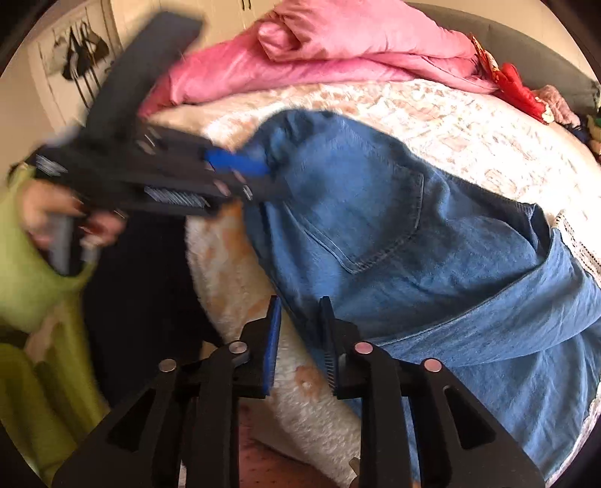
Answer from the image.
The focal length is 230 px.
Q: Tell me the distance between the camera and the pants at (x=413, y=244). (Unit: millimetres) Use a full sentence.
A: Relative to the camera, the pants at (x=413, y=244) sit at a depth of 138 millimeters.
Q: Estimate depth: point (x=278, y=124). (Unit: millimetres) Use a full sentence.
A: Seen from the camera, point (x=278, y=124) lies at a depth of 199 millimeters.
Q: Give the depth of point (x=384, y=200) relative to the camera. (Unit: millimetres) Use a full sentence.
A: From the viewpoint of this photo, point (x=384, y=200) is 169 millimeters away.
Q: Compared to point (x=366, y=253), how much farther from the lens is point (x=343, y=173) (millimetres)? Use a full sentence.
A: Relative to point (x=366, y=253), point (x=343, y=173) is further back by 24 millimeters.
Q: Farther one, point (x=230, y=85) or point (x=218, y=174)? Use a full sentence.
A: Measured from the camera, the farther of point (x=230, y=85) and point (x=218, y=174) is point (x=230, y=85).
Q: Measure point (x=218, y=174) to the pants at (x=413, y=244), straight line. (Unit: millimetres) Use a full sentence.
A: Measured point to point, point (x=218, y=174) and the pants at (x=413, y=244) are 129 millimeters apart.
